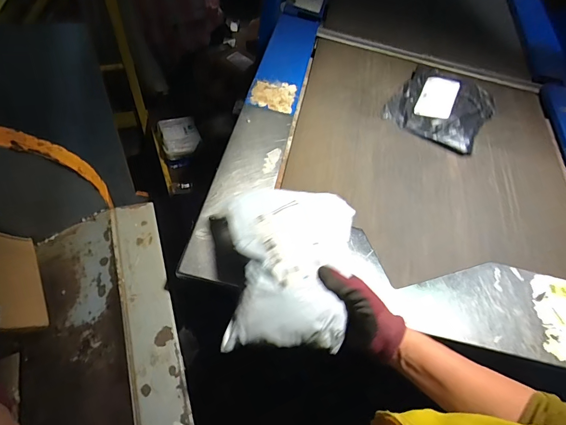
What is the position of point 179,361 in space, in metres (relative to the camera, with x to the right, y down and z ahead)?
(-0.142, 0.205, 0.496)

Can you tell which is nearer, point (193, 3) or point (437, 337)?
point (437, 337)

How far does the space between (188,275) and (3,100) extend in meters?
1.23

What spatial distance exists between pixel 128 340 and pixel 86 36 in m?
1.10

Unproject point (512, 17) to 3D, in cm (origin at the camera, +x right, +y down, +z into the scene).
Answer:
(68.9, -58.6, 110.2)

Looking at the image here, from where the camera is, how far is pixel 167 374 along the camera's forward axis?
48.4 cm

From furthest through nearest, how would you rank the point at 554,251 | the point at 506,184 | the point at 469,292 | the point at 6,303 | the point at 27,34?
1. the point at 27,34
2. the point at 506,184
3. the point at 554,251
4. the point at 469,292
5. the point at 6,303

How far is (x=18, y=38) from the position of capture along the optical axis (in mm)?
1203

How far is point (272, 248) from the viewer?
1.512 ft

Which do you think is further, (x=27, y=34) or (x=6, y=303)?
(x=27, y=34)

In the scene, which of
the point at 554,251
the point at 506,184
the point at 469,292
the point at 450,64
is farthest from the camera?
the point at 450,64

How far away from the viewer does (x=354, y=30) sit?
54.74 inches

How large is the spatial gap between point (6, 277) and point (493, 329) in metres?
0.72

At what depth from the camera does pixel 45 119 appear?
1.37 m

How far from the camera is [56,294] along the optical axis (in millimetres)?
566

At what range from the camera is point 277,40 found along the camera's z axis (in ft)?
2.95

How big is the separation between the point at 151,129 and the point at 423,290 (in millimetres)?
1524

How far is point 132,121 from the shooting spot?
67.70 inches

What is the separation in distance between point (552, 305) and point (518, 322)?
0.08 meters

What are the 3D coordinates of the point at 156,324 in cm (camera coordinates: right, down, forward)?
(-18.2, 16.2, 51.9)

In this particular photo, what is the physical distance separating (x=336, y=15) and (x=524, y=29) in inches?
26.65

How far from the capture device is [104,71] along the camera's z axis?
151.5 cm

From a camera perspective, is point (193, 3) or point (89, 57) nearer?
point (89, 57)
